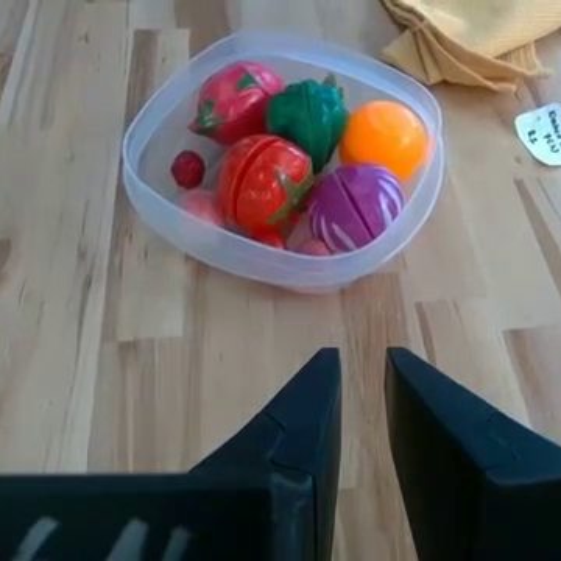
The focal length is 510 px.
Suppose wrapping paper unrolled sideways across the frame reached the paper tag at [541, 127] first and the tupperware second. Which edge, left or right, did it start at? right
If the paper tag at [541, 127] had been mistakenly moved to exactly where the tupperware is, which way would it need to go back in the image, left or right? right
